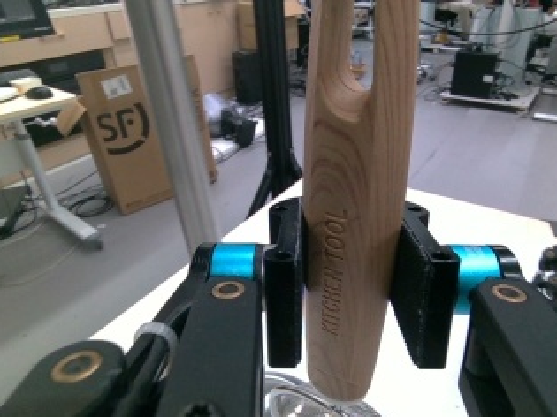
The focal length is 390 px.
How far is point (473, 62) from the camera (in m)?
2.90
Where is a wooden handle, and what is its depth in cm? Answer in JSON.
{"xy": [358, 121], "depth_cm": 7.8}
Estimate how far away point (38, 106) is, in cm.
127.3
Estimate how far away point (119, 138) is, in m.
1.71
